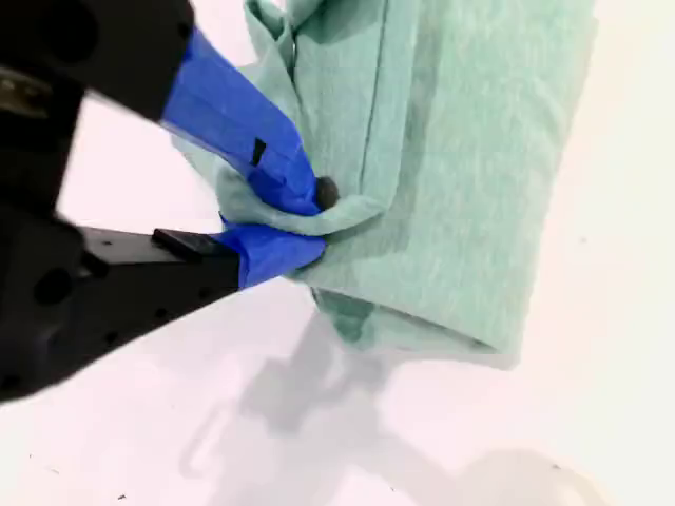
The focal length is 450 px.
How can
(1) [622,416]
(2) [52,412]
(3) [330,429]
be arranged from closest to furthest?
(1) [622,416] < (3) [330,429] < (2) [52,412]

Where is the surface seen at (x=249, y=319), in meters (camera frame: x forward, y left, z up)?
(0.217, 0.053, -0.040)

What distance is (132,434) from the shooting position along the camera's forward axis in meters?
0.242

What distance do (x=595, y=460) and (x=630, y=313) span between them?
4.9 centimetres

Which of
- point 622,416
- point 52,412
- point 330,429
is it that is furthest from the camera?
point 52,412

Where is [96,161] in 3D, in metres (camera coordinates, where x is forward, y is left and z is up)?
(0.299, 0.171, 0.059)

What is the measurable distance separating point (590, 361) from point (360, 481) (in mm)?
97

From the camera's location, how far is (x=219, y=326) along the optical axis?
225mm

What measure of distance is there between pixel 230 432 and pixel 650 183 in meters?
0.199

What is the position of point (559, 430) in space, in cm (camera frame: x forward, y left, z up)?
(14.4, -6.2, -6.4)

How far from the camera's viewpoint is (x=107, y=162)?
29.4 cm

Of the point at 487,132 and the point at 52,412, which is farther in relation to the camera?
the point at 52,412

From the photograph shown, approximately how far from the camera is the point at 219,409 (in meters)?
0.215

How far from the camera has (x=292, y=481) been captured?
188 millimetres

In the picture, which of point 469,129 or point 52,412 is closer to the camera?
point 469,129

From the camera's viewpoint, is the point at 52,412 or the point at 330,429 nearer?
the point at 330,429

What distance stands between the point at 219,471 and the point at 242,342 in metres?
0.062

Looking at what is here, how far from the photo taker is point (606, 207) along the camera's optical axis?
149 millimetres

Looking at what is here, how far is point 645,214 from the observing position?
0.470 ft

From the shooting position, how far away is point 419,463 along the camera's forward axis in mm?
164

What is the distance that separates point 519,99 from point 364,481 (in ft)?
0.525

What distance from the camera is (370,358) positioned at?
181mm

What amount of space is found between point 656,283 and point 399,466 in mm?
110
